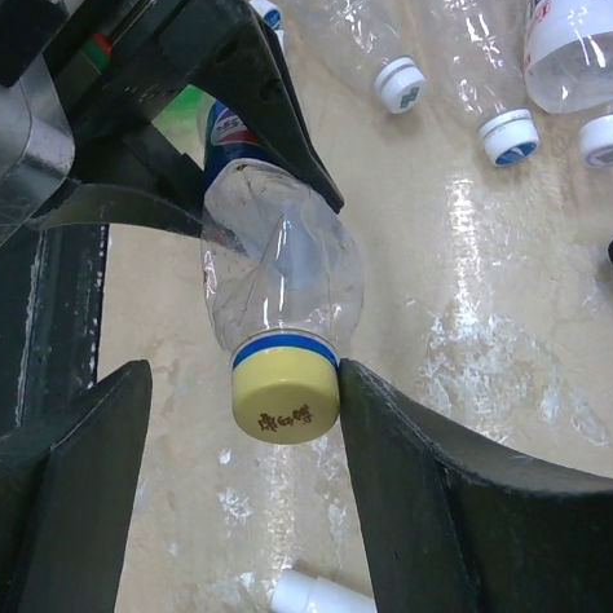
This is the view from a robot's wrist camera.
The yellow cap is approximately 1.1 inches in width.
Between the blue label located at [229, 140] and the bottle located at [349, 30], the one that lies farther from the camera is the bottle.
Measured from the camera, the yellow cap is 5.2 inches away.
